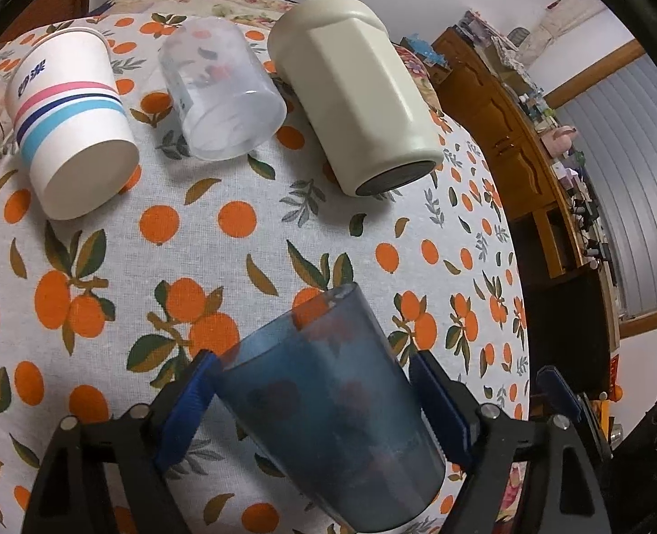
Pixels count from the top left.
**Question:** the depth at the cream mug at pixel (354,96)?
**Answer:** ~0.129 meters

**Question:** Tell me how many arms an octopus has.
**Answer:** An octopus has eight arms.

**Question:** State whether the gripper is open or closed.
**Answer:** The gripper is open, with its jaws spread apart.

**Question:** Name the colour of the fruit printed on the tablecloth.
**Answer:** The printed fruit is orange.

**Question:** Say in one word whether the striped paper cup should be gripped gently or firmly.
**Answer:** Gently

